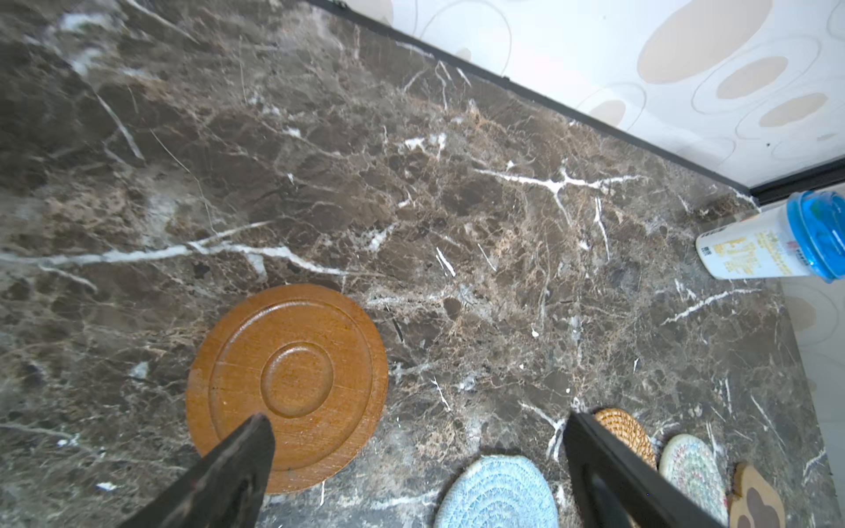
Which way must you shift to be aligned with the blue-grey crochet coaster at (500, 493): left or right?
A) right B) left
A)
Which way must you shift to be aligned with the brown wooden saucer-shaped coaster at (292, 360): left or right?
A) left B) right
A)
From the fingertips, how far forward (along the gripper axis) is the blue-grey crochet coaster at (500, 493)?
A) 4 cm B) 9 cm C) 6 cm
C)
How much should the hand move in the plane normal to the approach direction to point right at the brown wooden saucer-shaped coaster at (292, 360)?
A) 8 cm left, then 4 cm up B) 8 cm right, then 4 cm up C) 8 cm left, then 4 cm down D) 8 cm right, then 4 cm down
C)
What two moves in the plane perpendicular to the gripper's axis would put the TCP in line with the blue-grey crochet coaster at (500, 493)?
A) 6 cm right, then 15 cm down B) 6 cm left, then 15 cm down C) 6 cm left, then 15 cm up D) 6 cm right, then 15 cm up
A)
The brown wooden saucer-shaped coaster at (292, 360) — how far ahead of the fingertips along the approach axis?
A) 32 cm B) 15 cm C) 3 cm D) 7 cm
D)
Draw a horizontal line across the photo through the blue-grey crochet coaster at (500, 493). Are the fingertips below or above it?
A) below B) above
B)
